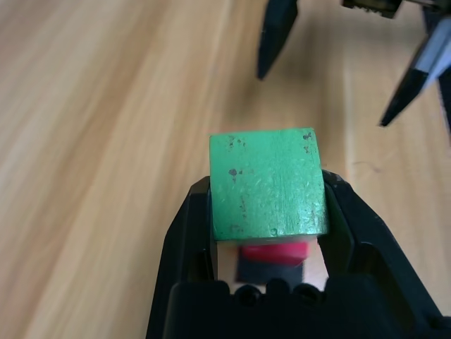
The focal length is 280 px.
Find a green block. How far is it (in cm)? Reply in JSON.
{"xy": [268, 195], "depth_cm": 10.2}
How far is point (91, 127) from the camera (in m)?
0.270
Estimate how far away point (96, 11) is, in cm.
35.2
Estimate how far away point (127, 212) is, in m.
0.229
